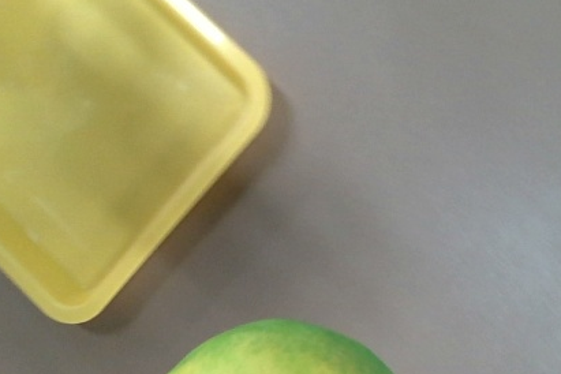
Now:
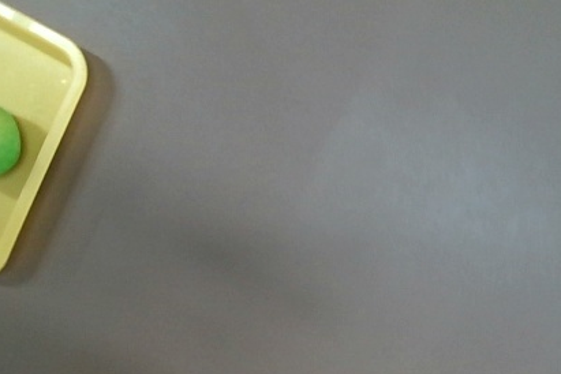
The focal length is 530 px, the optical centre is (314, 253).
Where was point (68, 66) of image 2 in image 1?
[242, 91]
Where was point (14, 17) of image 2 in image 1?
[196, 18]
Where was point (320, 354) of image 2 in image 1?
out of view
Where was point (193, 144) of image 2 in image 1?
[368, 233]
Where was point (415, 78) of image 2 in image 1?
out of view
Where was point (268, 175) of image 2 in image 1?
[452, 300]
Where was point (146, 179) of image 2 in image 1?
[296, 258]
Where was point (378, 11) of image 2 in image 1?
out of view
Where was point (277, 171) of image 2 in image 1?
[466, 299]
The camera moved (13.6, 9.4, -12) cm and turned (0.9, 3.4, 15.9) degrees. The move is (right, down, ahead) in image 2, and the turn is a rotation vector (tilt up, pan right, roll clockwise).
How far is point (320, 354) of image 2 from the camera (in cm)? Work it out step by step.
In image 1: out of view, so can't triangulate
Estimated depth ≈ 54.9 cm
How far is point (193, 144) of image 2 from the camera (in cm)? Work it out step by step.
In image 1: (368, 233)
Lens distortion: small
Corrected for the turn = (368, 233) rotated by (-0.9, -3.4, -15.9) degrees = (330, 232)
Parallax in x = 330 - 193 = 137 px
Pixels from centre = 330 - 314 = 16 px
Depth = (focal length · move right - pixels from centre · move ahead) / parallax = (530 · 13.6 - 16 · (-12)) / 137 = (7208 - (-192)) / 137 = 7400 / 137 = 54.0 cm
